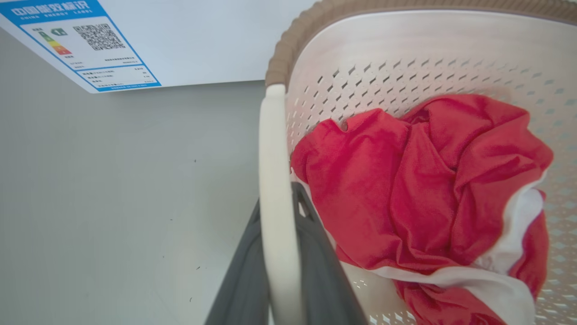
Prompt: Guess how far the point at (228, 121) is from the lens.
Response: roughly 250 mm

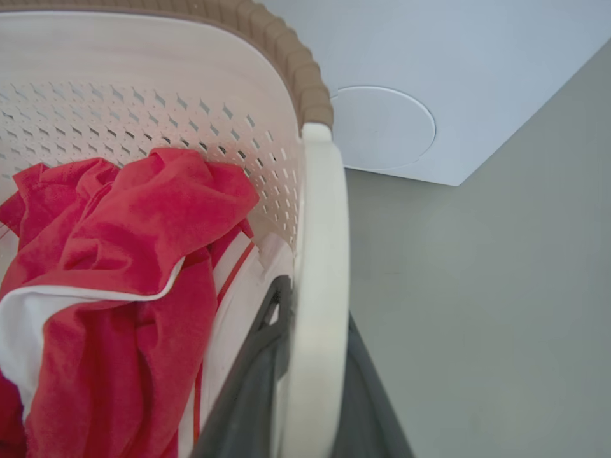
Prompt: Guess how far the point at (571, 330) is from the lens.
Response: roughly 255 mm

